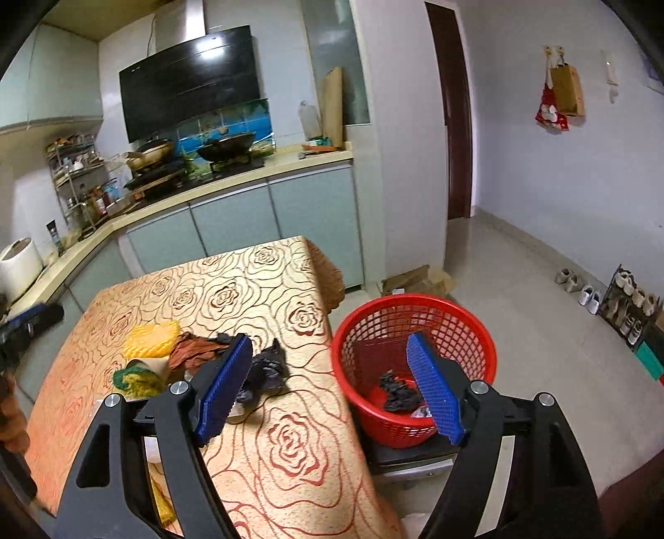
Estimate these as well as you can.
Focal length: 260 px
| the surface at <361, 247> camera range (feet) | 4.3 |
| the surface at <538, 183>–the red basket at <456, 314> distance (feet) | 5.9 |
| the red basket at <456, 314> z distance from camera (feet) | 1.1 |
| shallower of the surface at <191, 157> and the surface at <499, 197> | surface at <191, 157> |
